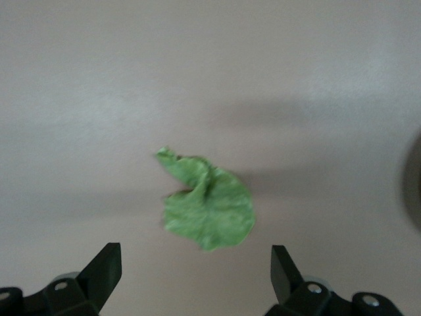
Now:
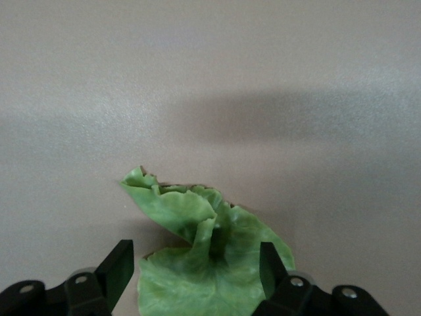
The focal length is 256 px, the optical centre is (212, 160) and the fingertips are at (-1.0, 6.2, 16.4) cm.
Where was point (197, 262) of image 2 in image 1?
[197, 199]
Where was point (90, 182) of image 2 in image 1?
[136, 155]
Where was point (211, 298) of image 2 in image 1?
[204, 218]
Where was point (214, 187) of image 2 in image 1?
[207, 157]
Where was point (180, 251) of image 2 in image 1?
[187, 193]
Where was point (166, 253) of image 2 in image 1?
[179, 194]
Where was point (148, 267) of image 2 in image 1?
[169, 203]
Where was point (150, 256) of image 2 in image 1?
[170, 197]
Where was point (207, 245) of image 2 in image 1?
[202, 189]
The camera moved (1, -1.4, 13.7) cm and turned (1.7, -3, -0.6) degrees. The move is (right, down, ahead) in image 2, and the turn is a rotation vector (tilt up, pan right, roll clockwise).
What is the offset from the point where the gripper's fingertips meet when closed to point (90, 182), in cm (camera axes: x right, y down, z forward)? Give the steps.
In image 1: (136, 155)
Lens distortion: small
With the camera's turn undone = (136, 155) rotated by (-1.7, 3, 0.6) degrees = (150, 162)
Disparity in x = 150 − 90 = 60 px
Pixels from centre = 150 − 212 = -62 px
Depth = (focal length × move right − pixels from centre × move ahead) ÷ disparity = (256 × 1 − (-62) × 13.7) ÷ 60 = (256 − (-849.4)) ÷ 60 = 1105.4 ÷ 60 = 18.4 cm
Right of the camera = (x − centre x) × depth ÷ focal length = (90 − 212) × 18.4 ÷ 256 = -8.8 cm
Down from the camera = (y − centre y) × depth ÷ focal length = (182 − 160) × 18.4 ÷ 256 = 1.6 cm
Offset = (right, down, depth) − fingertips = (-8.8, 1.6, 18.4) − (-1.0, 6.2, 16.4) = (-7.8, -4.6, 2.0) cm
Between the fingers? no
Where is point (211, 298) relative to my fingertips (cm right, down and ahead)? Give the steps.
In image 1: (204, 218)
Lens distortion: small
With the camera's turn undone = (204, 218) rotated by (-1.7, 3, 0.6) degrees = (217, 226)
Disparity in y = 226 − 298 = -72 px
Pixels from centre = 226 − 160 = 66 px
Depth = (focal length × move down − pixels from centre × move ahead) ÷ disparity = (256 × (-1.4) − 66 × 13.7) ÷ (-72) = (-358.4 − 904.2) ÷ (-72) = -1262.6 ÷ (-72) = 17.5 cm
Right of the camera = (x − centre x) × depth ÷ focal length = (211 − 212) × 17.5 ÷ 256 = -0.1 cm
Down from the camera = (y − centre y) × depth ÷ focal length = (298 − 160) × 17.5 ÷ 256 = 9.4 cm
Offset = (right, down, depth) − fingertips = (-0.1, 9.4, 17.5) − (-1.0, 6.2, 16.4) = (0.9, 3.2, 1.1) cm
Between the fingers? no
